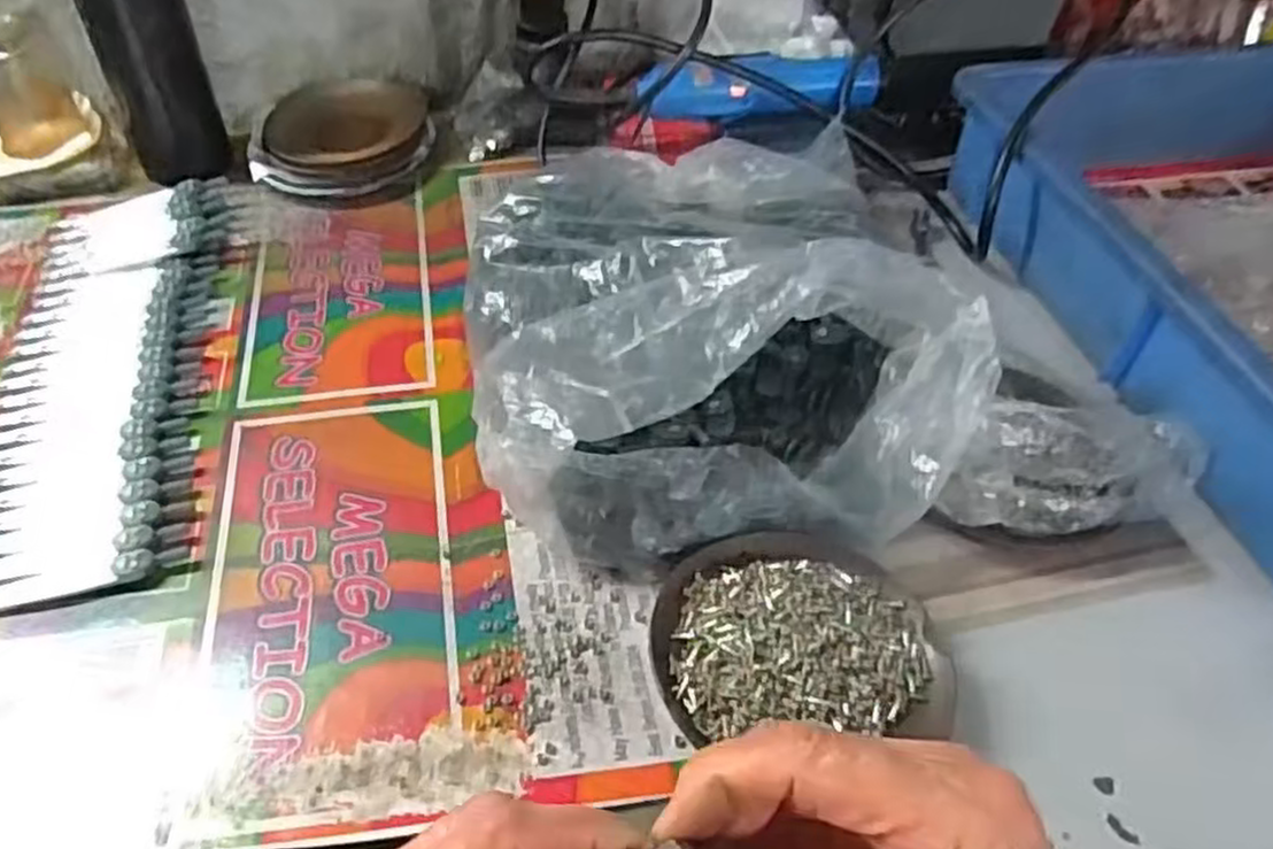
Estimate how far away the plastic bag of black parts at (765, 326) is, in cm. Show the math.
Edges: (470, 353), (998, 353)
Real size ≈ 27.7 cm
Size in pixels = 998 - 470 = 528 px
Focal length ≈ 840 px
Distance from the camera = focal length × real size / size in pixels = 840 × 27.7 / 528 = 44.1 cm
